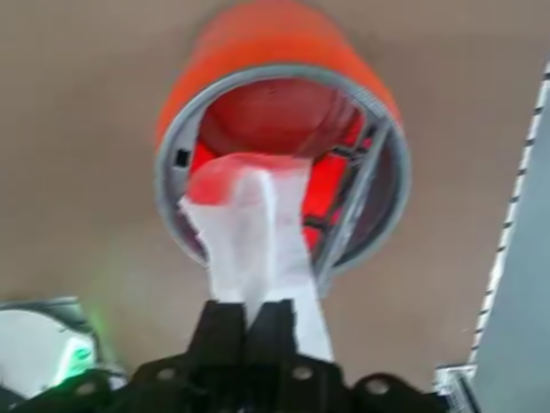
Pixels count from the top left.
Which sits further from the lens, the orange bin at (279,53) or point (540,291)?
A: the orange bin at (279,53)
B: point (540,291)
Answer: B
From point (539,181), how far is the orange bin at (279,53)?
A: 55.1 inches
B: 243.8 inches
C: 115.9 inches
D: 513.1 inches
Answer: A
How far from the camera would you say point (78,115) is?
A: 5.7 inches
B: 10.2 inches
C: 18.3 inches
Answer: C
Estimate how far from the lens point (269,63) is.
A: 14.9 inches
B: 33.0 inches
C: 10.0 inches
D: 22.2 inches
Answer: C
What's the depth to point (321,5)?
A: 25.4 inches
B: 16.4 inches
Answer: B
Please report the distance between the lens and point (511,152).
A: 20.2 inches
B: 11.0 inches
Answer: A
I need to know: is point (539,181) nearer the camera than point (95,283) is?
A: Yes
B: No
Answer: B
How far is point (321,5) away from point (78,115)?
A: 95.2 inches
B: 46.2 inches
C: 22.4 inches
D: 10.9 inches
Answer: D
